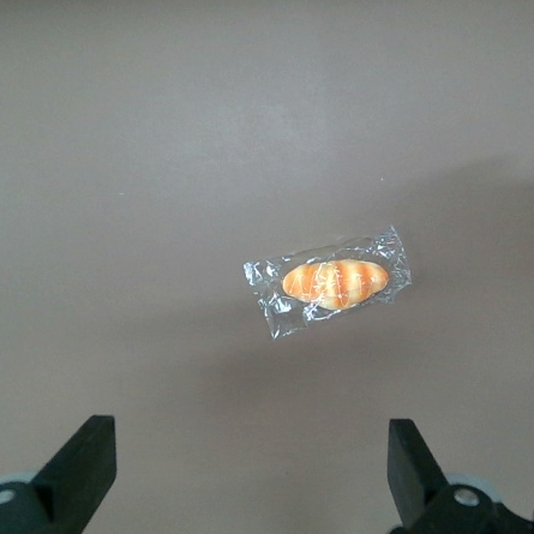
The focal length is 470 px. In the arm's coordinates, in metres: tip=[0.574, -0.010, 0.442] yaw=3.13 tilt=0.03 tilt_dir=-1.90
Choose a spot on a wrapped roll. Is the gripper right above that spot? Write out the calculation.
Wrapped roll: at (333, 283)
Going straight down, the gripper lands at: (268, 243)
Gap right in the image ≈ 0.081 m
Gap up in the image ≈ -0.049 m
Image right, in the arm's axes = (cos(yaw), sin(yaw)) = (cos(3.13), sin(3.13)) = (-1.000, 0.012)
Image up, in the arm's axes = (-sin(yaw), cos(yaw)) = (-0.012, -1.000)
Move = gap right * image right + gap up * image up = 0.081 * (-1.000, 0.012) + (-0.049) * (-0.012, -1.000) = (-0.080, 0.050) m
Target = tip + move = (0.574, -0.010) + (-0.080, 0.050) = (0.494, 0.040) m
Distance to move = sqrt((-0.080)^2 + 0.050^2) = 0.094 m
Lined up (within 0.02 m)? 0.094 >= 0.02, so no
